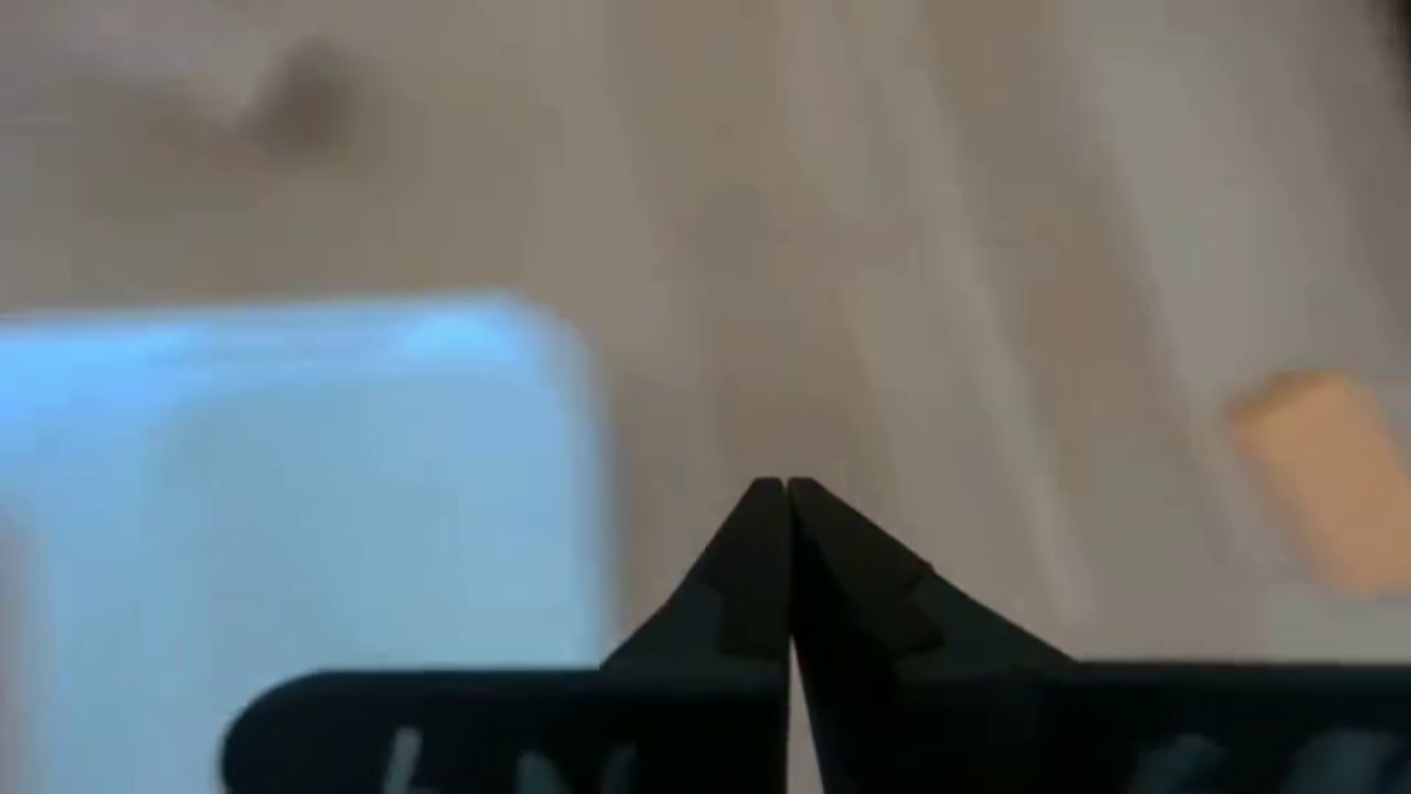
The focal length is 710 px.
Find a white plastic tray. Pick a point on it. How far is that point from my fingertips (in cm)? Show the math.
Where the fingertips would meet: at (772, 517), depth ≈ 10.9 cm
White plastic tray: at (300, 477), depth ≈ 21.8 cm
Ahead = object depth − fingertip depth = 21.8 − 10.9 = 10.9 cm
Right of the fingertips ≈ -13.5 cm
Down from the fingertips ≈ 0.6 cm
Straight-line distance = √(ahead² + right² + down²) = √(10.9² + (-13.5)² + 0.6²) = 17.4 cm
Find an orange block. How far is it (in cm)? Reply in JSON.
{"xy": [1310, 426], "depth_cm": 21.5}
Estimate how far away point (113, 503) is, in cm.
22.1
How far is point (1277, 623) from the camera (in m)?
0.22
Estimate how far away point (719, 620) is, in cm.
6.3
